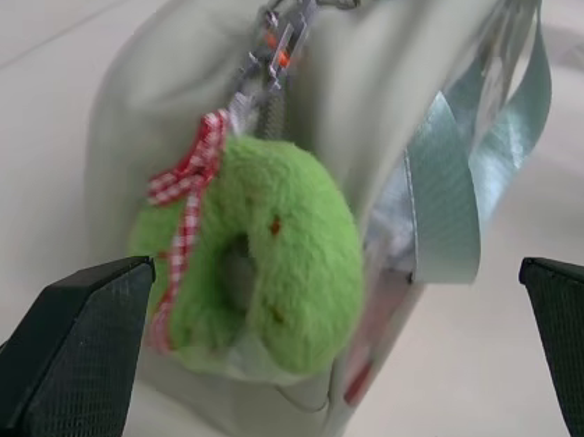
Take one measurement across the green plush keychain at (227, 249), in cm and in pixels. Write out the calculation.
Real size ≈ 5.5 cm
Endpoints: (142, 209), (359, 311)
Size in the image = sqrt((359 - 142)^2 + (311 - 209)^2) = 240 px
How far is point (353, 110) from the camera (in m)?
0.117
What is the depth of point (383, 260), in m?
0.150
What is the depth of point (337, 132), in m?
0.116
